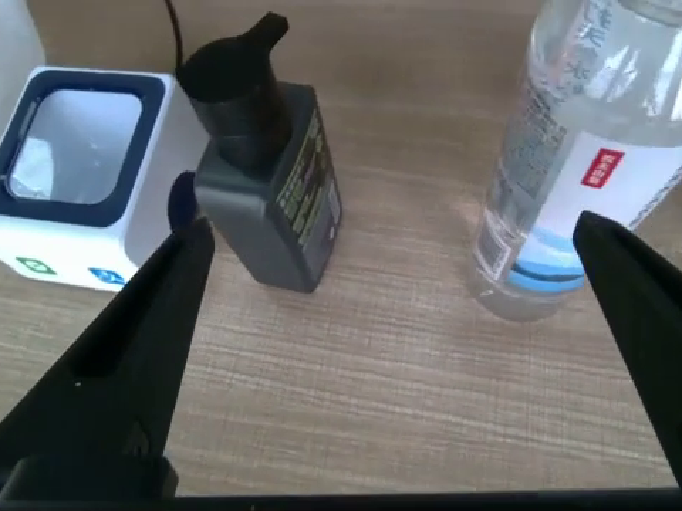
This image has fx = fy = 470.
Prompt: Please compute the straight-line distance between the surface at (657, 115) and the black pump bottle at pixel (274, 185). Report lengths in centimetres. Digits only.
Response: 12.2

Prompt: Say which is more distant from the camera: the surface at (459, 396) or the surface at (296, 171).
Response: surface at (459, 396)

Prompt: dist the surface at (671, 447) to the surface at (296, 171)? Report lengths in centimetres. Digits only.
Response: 14.7

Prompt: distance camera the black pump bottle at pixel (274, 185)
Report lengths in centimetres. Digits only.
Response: 17.6

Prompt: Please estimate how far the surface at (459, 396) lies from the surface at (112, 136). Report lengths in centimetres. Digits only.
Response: 22.7

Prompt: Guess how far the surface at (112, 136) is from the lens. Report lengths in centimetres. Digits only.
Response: 25.2

